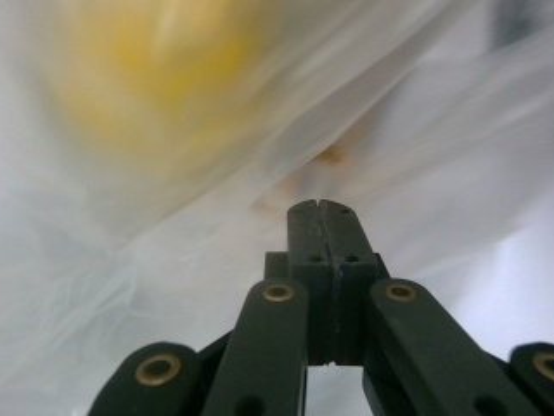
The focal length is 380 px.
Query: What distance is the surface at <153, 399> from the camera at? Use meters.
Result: about 0.050 meters
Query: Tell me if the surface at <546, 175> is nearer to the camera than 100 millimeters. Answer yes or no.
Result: no
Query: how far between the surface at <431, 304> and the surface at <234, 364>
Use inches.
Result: about 1.4 inches
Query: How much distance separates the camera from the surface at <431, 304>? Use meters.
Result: about 0.066 meters
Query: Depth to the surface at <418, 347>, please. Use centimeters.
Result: about 5.4 centimeters
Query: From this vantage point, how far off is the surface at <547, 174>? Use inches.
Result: about 9.0 inches
